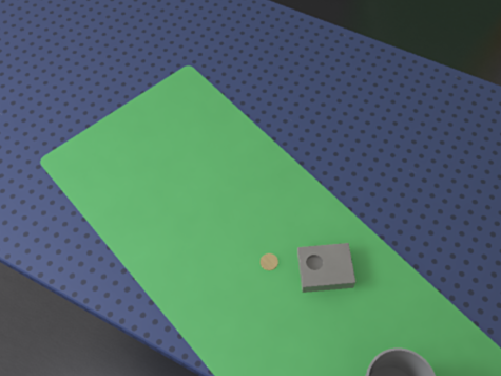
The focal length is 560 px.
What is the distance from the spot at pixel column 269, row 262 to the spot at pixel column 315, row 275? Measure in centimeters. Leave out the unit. 6.1
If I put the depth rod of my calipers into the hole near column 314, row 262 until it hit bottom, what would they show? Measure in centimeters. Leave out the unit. 0.7
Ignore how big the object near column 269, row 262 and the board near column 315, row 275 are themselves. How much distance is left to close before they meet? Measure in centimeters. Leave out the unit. 2.4
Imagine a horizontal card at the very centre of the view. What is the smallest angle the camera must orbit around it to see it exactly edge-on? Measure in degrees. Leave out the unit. 59
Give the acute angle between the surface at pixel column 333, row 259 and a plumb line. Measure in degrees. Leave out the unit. 90
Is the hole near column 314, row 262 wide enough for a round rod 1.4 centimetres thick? yep
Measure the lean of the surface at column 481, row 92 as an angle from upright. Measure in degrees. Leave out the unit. 90
